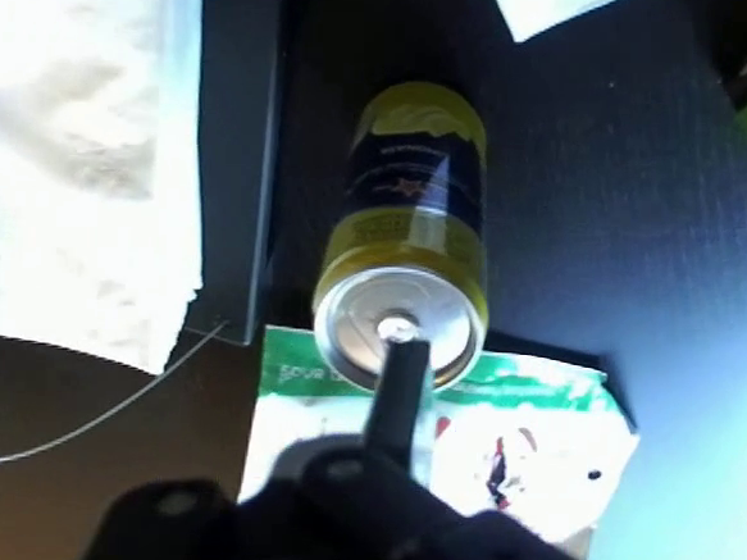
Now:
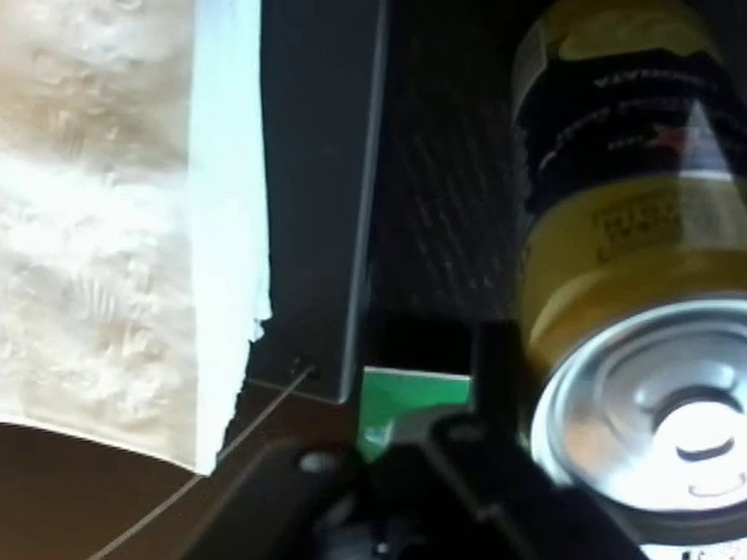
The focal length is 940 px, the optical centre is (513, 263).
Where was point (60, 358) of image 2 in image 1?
[74, 302]
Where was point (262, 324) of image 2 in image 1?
[195, 291]
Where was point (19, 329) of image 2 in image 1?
[51, 286]
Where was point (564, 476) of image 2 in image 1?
[335, 363]
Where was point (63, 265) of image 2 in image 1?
[79, 252]
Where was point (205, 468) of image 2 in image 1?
[160, 373]
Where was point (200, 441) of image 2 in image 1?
[155, 356]
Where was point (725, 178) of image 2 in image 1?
[439, 213]
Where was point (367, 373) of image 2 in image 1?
[267, 329]
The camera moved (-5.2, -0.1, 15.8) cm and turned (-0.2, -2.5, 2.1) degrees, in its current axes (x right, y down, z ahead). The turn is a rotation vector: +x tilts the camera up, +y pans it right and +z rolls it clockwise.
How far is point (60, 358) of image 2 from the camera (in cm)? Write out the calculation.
Same point in image 1: (74, 302)
Lens distortion: small
Corrected for the turn = (74, 302) rotated by (0.2, 2.5, -2.1) degrees = (125, 313)
Shift in x = 125 - 60 = 65 px
Pixels from centre = 125 - 513 = -388 px
Depth = (focal length * move right - pixels from centre * move ahead) / shift = (940 * (-5.2) - (-388) * 15.8) / 65 = (-4888 - (-6130.4)) / 65 = 1242.4 / 65 = 19.1 cm
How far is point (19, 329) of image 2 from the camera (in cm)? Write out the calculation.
Same point in image 1: (51, 286)
Lens distortion: small
Corrected for the turn = (51, 286) rotated by (0.2, 2.5, -2.1) degrees = (102, 298)
Shift in x = 102 - 19 = 83 px
Pixels from centre = 102 - 513 = -411 px
Depth = (focal length * move right - pixels from centre * move ahead) / shift = (940 * (-5.2) - (-411) * 15.8) / 83 = (-4888 - (-6493.8)) / 83 = 1605.8 / 83 = 19.3 cm
